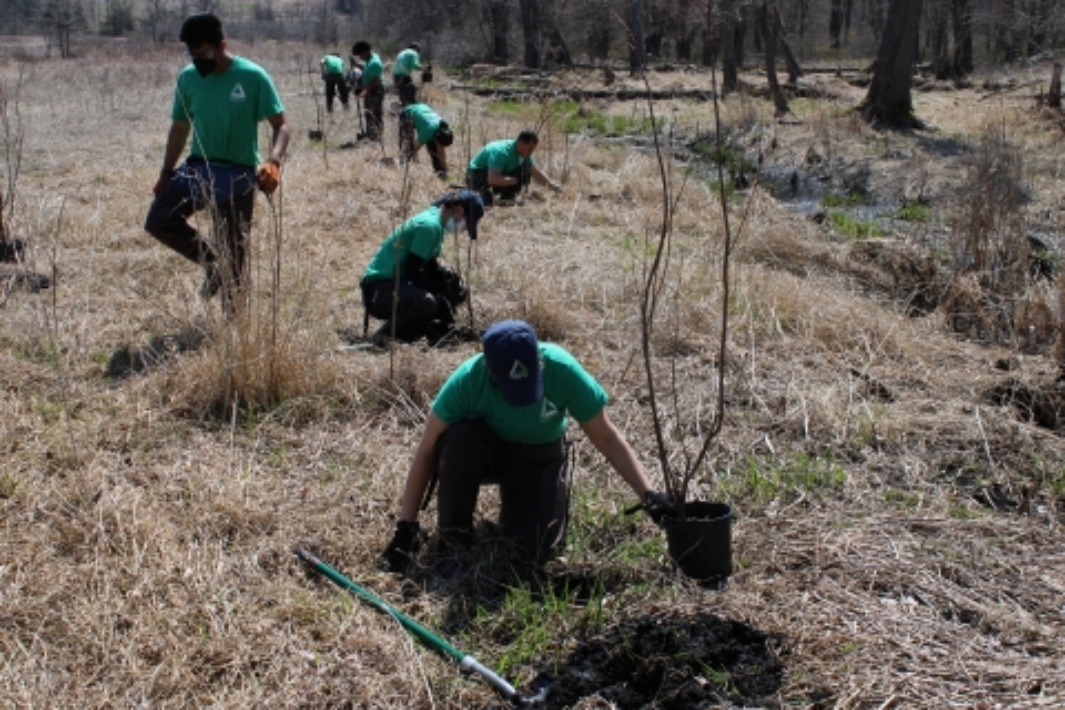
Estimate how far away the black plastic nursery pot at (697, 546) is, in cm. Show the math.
Opposite edges: (700, 500), (700, 581)
Physical size ≈ 22.9 cm
Size in the image = 581 - 500 = 81 px
Focal length ≈ 1090 px
Distance = focal length * physical size / size in the image = 1090 * 22.9 / 81 = 308.2 cm
